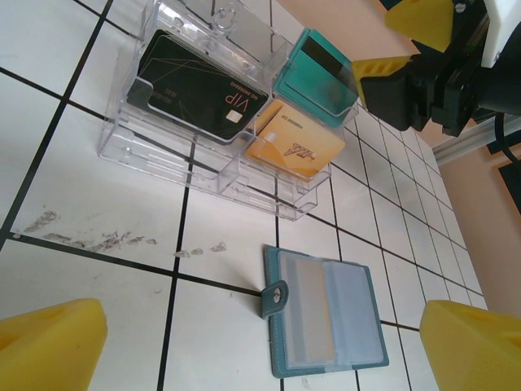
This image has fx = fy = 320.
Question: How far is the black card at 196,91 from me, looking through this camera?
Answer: around 8.8 inches

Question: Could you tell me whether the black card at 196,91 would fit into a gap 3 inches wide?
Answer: yep

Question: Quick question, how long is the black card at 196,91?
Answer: around 3.4 inches

